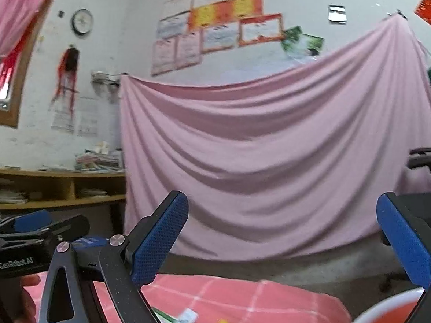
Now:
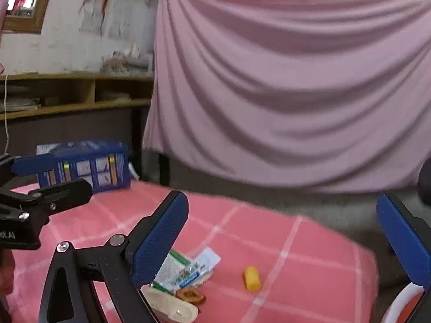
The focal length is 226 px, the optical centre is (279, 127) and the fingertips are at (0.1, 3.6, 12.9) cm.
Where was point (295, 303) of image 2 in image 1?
out of view
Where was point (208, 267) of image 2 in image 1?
[191, 321]
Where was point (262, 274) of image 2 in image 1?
out of view
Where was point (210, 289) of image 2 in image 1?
out of view
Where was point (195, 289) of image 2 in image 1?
out of view
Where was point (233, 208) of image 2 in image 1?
[208, 282]
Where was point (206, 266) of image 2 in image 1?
[189, 321]
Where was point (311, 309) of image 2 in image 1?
out of view
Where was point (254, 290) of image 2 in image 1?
out of view
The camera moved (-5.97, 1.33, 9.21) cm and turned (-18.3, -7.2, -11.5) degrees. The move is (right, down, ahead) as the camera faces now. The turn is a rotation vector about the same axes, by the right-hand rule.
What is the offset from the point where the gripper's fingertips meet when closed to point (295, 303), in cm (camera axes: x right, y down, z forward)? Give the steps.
In image 1: out of view, so can't triangulate
Depth by eye: about 17.4 cm
Right of the camera: about 1.6 cm
Down from the camera: about 17.5 cm
From the fingertips = (right, down, depth) - fingertips = (1.6, 17.5, 17.4) - (0.1, 3.6, 12.9) = (1.5, 13.9, 4.5) cm
Between the fingers? no
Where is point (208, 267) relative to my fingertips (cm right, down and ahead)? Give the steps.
In image 1: (191, 321)
Lens distortion: too large to triangulate
Depth by eye: about 19.4 cm
Right of the camera: about -7.4 cm
Down from the camera: about 14.6 cm
From the fingertips = (right, down, depth) - fingertips = (-7.4, 14.6, 19.4) - (0.1, 3.6, 12.9) = (-7.5, 11.0, 6.5) cm
Between the fingers? no
